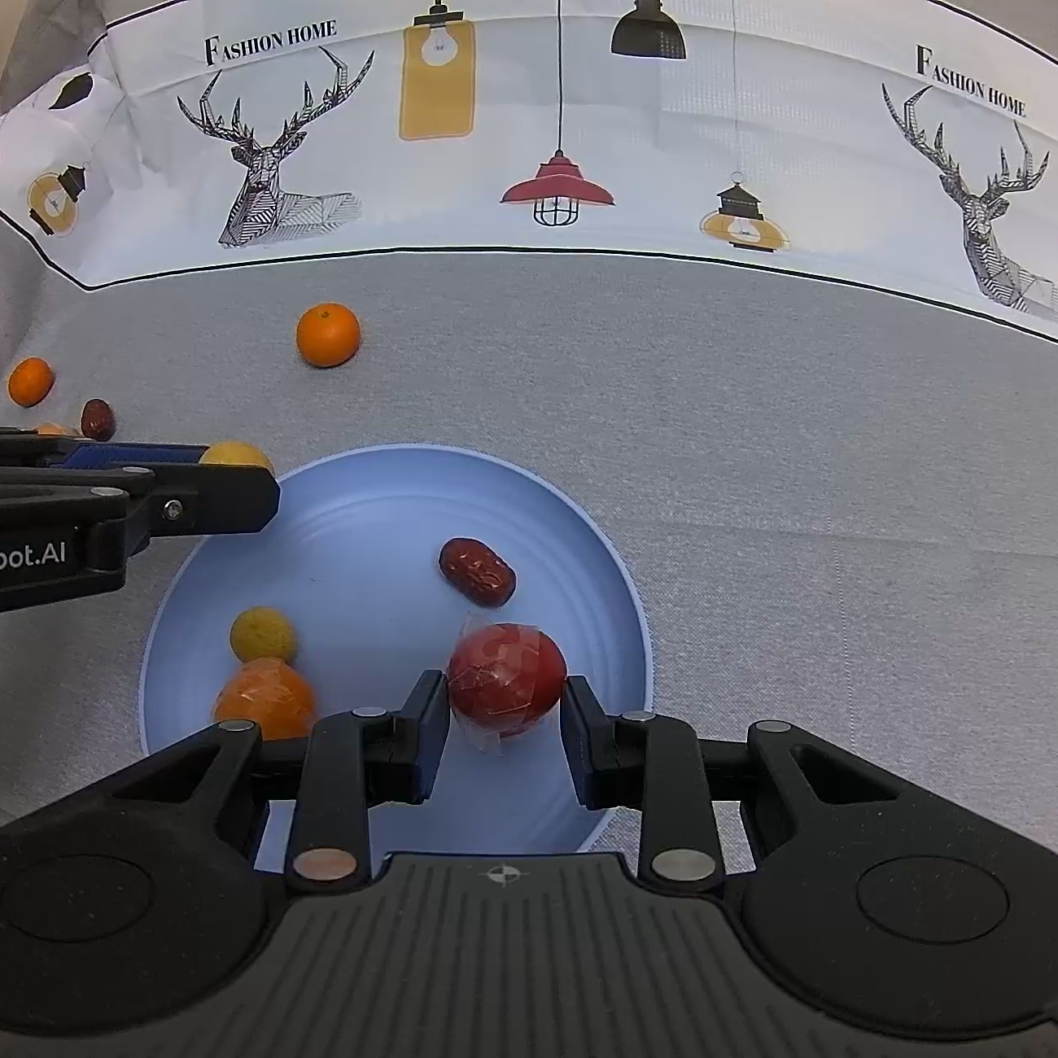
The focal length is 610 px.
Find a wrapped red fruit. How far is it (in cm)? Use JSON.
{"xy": [508, 680], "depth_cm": 13.9}
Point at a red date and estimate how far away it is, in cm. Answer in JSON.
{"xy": [477, 572], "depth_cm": 23.8}
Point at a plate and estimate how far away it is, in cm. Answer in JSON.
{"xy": [365, 497], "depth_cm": 26.8}
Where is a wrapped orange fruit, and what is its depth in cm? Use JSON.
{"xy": [265, 702], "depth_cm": 20.1}
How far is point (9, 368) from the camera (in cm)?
36.3
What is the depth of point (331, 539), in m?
0.264
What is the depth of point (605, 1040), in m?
0.035
